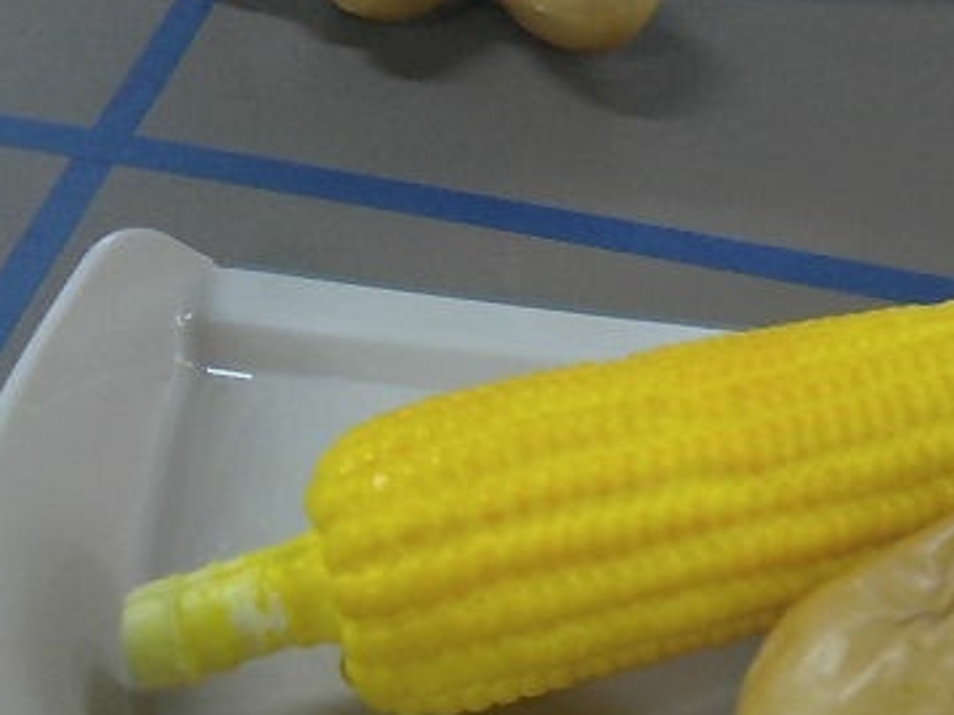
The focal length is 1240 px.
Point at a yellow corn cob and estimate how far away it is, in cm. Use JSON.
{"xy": [527, 535], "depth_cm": 17.5}
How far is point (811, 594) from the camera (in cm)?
17.8
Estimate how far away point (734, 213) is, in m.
0.280
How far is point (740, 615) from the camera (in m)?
0.181
